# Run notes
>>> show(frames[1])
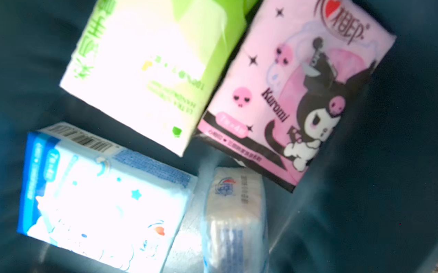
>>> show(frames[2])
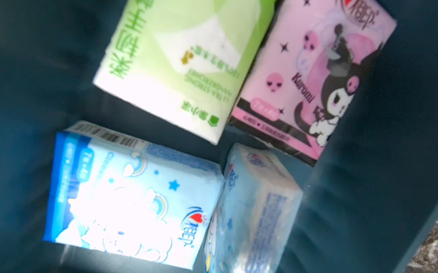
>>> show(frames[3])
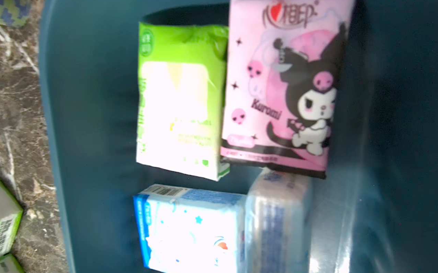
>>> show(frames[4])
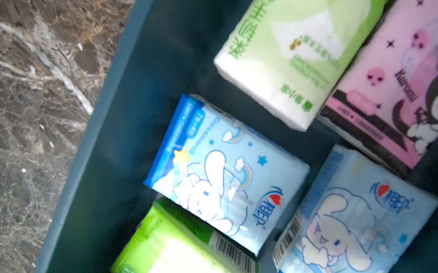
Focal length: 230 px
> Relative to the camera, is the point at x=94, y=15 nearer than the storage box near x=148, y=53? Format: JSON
{"result": false}
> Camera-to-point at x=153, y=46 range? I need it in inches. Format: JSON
{"result_in": 3.5}
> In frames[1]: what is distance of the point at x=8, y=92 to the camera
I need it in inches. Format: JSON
{"result_in": 3.5}
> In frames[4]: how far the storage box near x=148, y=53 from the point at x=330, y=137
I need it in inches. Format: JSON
{"result_in": 4.1}
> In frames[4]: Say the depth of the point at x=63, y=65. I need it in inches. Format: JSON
{"result_in": 6.3}
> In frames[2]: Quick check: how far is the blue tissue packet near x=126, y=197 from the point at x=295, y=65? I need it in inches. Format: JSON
{"result_in": 3.6}
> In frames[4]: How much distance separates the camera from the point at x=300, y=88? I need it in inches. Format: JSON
{"result_in": 4.1}
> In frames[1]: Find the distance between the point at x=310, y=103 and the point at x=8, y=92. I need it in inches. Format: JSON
{"result_in": 4.4}
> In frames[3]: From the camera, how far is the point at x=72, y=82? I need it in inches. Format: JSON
{"result_in": 4.7}
